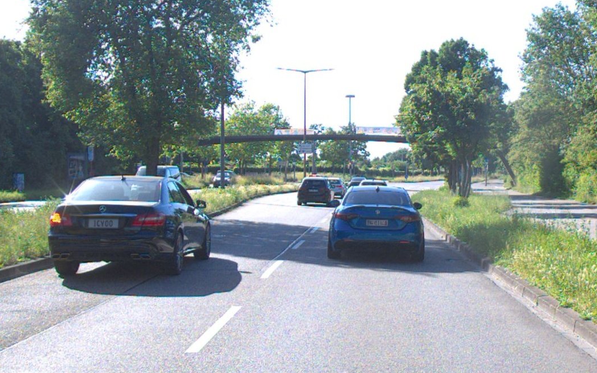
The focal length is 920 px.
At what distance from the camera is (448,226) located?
26347mm

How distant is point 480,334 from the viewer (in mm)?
9253

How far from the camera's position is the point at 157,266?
13126 millimetres

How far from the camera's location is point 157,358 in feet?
26.4

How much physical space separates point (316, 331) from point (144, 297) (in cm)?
328

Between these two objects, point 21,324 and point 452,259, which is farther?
point 452,259

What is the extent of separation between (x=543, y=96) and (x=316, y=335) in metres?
59.2

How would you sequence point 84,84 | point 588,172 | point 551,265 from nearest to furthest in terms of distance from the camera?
1. point 551,265
2. point 84,84
3. point 588,172

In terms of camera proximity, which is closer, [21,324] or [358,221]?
[21,324]

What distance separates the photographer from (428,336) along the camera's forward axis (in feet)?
29.9

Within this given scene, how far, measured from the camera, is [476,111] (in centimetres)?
3769

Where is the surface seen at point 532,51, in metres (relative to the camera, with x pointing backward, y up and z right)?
(-66.78, 9.59, 17.37)

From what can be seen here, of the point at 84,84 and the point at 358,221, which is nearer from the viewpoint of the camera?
the point at 358,221

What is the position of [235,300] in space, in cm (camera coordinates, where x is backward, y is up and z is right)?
(-1186, -139, -79)

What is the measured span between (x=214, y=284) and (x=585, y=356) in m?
6.56

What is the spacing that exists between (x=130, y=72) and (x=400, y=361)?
70.5ft

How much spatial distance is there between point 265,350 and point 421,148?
210ft

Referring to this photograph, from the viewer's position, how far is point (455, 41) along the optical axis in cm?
7465

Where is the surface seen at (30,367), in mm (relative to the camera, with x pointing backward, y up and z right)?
(-7778, -1411, -2190)

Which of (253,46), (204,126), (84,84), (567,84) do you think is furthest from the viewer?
(567,84)

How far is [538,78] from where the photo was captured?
6532cm

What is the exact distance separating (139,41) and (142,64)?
1.41 m

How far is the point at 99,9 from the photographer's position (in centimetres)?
2793
